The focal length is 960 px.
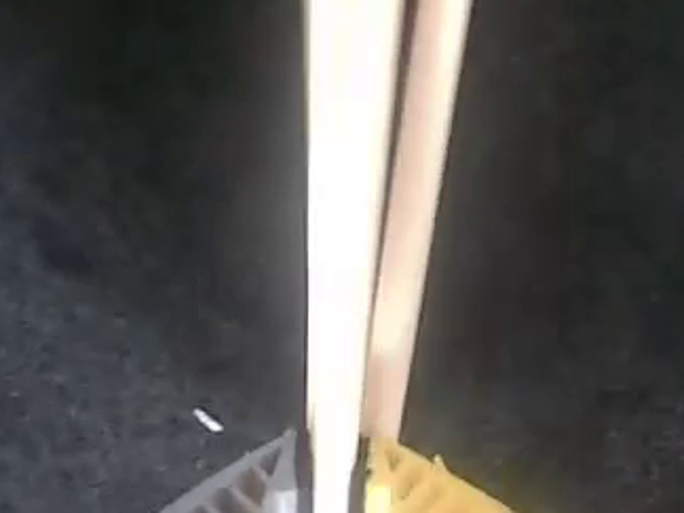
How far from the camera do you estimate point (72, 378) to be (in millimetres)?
133

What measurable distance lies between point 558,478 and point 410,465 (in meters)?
0.027

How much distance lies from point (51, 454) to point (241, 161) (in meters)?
0.052

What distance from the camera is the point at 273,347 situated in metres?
0.129

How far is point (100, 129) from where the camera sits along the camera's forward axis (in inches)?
4.81

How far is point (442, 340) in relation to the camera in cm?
12.7

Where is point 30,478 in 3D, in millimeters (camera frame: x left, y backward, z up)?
(44, -139, -32)

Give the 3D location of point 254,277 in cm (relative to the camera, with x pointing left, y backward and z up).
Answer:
(1.1, -12.6, -0.3)

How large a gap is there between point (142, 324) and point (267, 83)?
0.120 ft

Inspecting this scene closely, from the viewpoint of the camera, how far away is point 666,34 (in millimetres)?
113

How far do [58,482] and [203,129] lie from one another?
5.6cm

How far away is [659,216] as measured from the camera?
0.394 feet

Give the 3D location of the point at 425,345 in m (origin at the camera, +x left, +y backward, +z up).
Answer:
(-0.011, -0.127, -0.012)

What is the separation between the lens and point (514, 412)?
13.0 cm

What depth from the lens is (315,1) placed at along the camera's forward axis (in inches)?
4.40

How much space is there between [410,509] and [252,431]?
0.031 m

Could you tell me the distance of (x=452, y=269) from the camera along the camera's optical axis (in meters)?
0.124

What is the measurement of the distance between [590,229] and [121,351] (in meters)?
0.064
